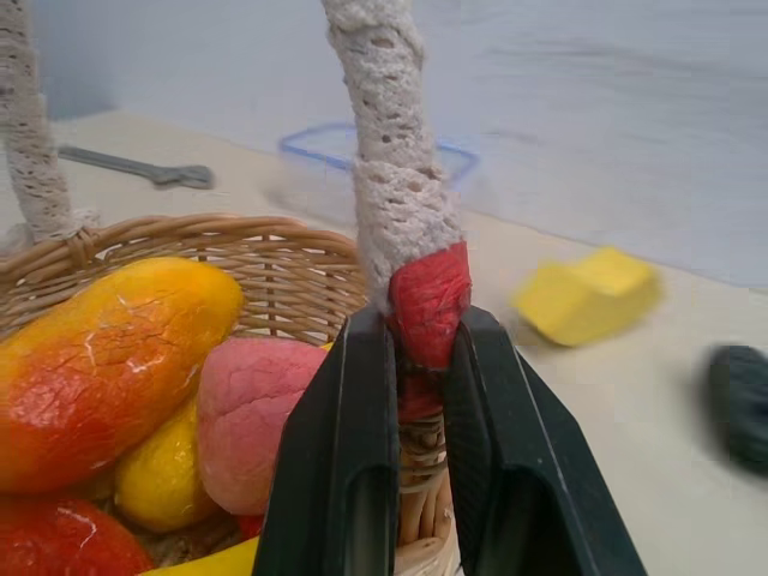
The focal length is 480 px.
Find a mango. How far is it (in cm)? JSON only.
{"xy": [100, 371], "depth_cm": 16.1}
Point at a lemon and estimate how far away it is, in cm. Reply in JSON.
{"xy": [161, 495], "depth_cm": 17.0}
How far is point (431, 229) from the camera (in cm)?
8.1
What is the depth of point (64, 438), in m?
0.151
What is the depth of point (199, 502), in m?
0.176
